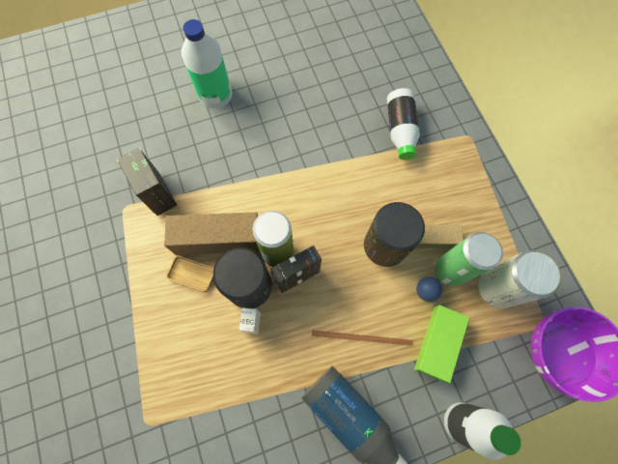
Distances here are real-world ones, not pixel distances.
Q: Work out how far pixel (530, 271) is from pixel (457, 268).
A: About 0.093 metres.
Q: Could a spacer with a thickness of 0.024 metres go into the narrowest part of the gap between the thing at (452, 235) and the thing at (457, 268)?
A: No.
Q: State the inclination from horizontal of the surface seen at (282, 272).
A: About 1 degree.
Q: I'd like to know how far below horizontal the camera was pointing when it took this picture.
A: About 72 degrees.
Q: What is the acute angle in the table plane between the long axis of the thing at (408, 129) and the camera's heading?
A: About 3 degrees.
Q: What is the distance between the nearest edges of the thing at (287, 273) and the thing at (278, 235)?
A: About 0.013 metres.
